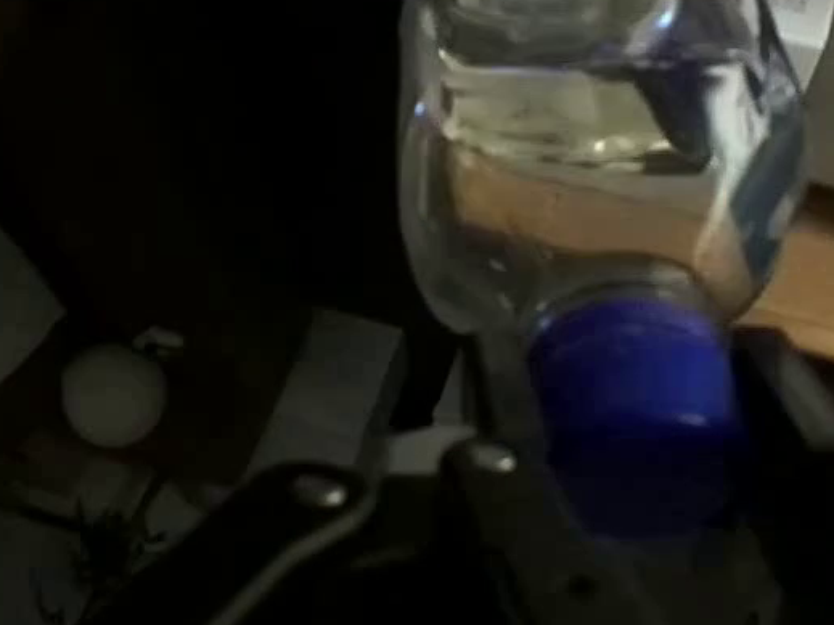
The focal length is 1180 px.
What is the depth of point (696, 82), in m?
0.185
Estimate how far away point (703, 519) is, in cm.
16.2
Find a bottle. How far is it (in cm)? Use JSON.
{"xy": [603, 138], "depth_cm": 18.5}
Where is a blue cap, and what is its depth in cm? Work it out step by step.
Position in the image: (632, 379)
Edge pixels: (619, 298), (658, 535)
Size in the image = sqrt((658 - 619)**2 + (535 - 298)**2) = 240 px
Physical size ~ 3.3 cm
Distance from the camera = focal length * physical size / size in the image = 1180 * 3.3 / 240 = 16.2 cm
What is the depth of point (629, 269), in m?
0.177
